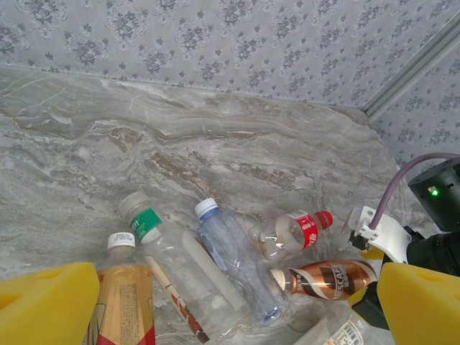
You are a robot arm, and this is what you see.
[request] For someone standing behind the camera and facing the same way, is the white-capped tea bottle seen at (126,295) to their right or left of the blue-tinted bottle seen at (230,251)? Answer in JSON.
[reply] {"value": "left"}
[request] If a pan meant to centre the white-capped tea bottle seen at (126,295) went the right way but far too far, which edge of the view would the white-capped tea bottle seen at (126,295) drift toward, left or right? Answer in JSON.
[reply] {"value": "right"}
